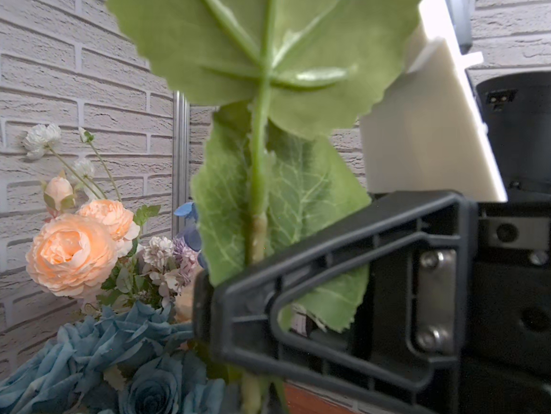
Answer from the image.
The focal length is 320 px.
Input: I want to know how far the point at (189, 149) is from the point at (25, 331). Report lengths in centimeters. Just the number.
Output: 52.3
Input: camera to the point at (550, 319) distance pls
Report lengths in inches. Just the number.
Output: 3.7
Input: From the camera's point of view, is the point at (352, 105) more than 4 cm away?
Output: Yes
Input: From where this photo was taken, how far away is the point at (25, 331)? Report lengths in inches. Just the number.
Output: 21.5
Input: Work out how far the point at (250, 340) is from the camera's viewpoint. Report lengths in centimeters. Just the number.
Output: 7.2
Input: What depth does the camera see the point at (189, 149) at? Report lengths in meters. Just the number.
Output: 0.860
